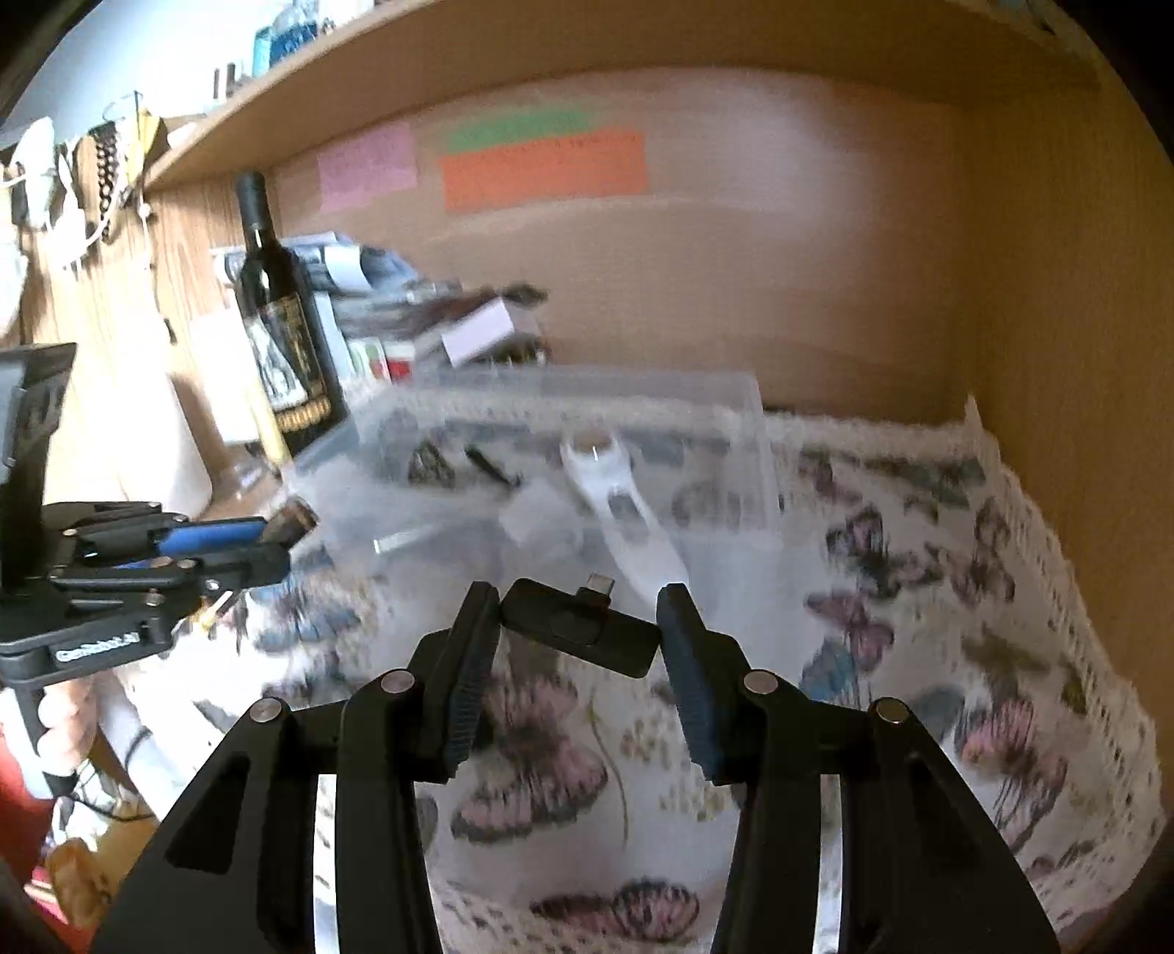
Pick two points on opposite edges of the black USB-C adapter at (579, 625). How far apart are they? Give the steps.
True size: about 1.9 cm
Edge pixels: (569, 654), (594, 589)
Size in pixels = sqrt((594 - 569)^2 + (654 - 589)^2) = 70 px
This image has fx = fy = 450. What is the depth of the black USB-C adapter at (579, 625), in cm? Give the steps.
Distance from the camera = focal length * true size / size in pixels = 450 * 1.9 / 70 = 12.2 cm
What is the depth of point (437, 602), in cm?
23.1
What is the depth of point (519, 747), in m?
0.164
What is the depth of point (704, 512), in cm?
28.0
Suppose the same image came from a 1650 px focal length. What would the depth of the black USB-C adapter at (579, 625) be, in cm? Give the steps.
Distance from the camera = focal length * true size / size in pixels = 1650 * 1.9 / 70 = 44.8 cm
